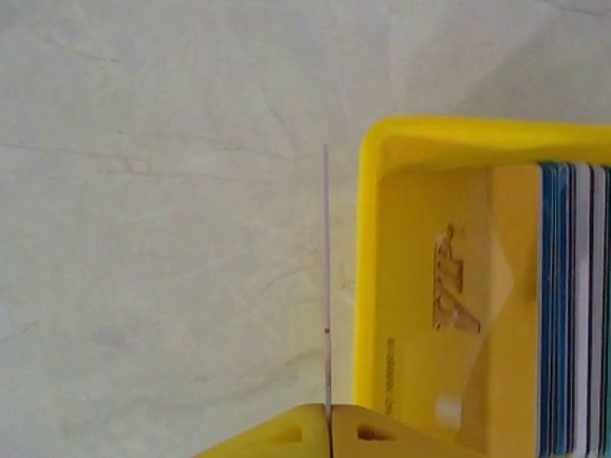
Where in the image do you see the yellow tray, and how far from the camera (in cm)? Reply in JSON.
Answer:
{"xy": [518, 131], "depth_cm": 16.0}

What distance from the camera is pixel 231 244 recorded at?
0.647 feet

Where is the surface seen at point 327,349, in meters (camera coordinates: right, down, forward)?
(0.008, 0.040, 0.190)

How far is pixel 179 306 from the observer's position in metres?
0.196

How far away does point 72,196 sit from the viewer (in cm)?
19.9

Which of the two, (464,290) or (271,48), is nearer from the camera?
(464,290)

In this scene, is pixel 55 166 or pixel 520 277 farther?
pixel 55 166

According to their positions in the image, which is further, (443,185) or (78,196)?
(78,196)

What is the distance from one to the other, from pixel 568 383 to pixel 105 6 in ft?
0.641

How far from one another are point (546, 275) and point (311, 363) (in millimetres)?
83

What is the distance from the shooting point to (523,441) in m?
0.155

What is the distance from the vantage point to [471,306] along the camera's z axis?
0.166 m

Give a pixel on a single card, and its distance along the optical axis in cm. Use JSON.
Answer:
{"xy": [327, 284], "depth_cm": 19.5}

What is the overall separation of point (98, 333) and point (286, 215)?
0.076 m

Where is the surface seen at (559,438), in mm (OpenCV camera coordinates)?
(71, 58, 154)

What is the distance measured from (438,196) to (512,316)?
0.140ft

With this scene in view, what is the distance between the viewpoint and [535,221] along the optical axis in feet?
0.517

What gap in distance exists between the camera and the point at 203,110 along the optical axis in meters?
0.200

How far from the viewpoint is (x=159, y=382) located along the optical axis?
0.640 ft
